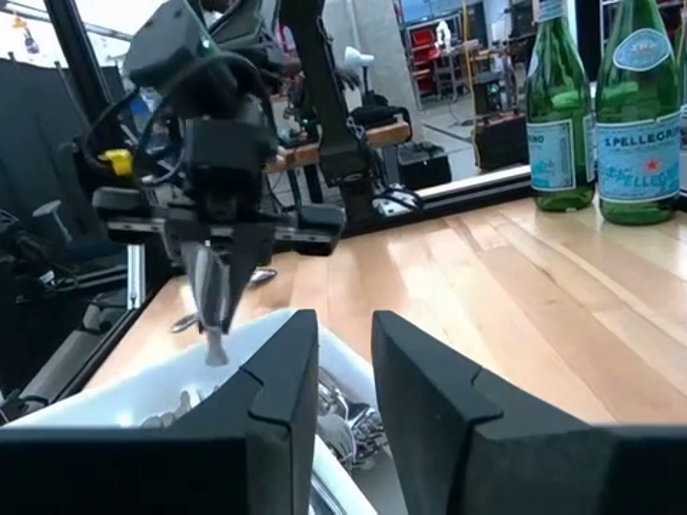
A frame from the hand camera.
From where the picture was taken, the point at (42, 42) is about 371.8 cm away.
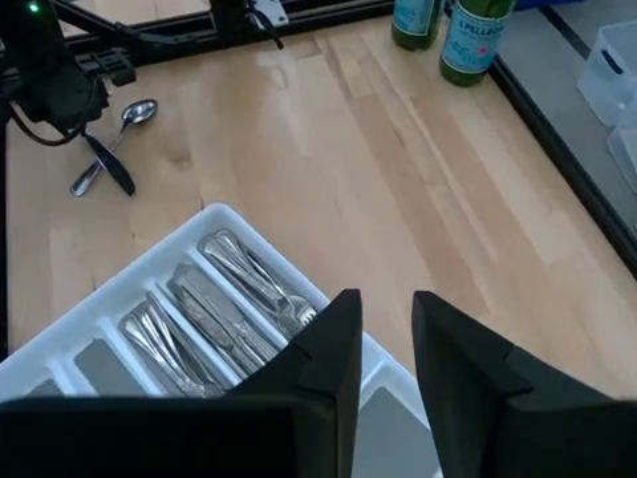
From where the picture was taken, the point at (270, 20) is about 71.0 cm away.
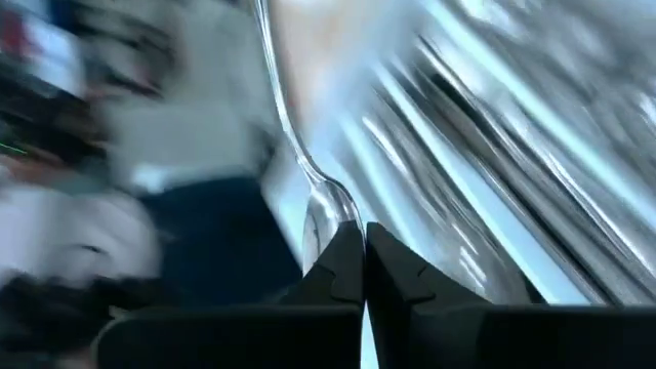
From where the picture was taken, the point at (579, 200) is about 18.2 cm away.
